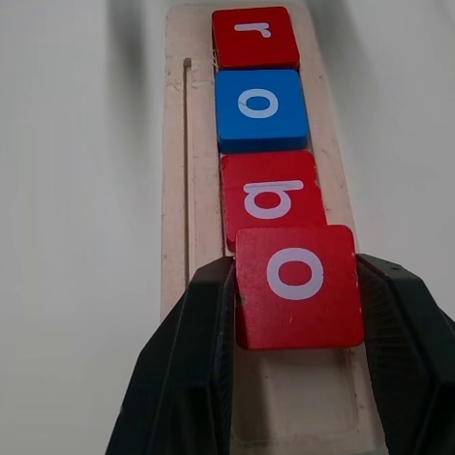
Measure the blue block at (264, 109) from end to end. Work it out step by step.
Real size ≈ 3.2 cm
Edges: (216, 112), (305, 108)
Size in pixels = √((305 − 216)² + (112 − 108)²) = 89 px
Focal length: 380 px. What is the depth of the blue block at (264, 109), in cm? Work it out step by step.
Distance from the camera = focal length × real size ÷ size in pixels = 380 × 3.2 ÷ 89 = 13.7 cm
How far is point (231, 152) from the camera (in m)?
0.13
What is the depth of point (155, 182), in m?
0.14
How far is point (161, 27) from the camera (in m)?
0.16
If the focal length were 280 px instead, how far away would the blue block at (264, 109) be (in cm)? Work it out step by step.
Distance from the camera = focal length × real size ÷ size in pixels = 280 × 3.2 ÷ 89 = 10.1 cm
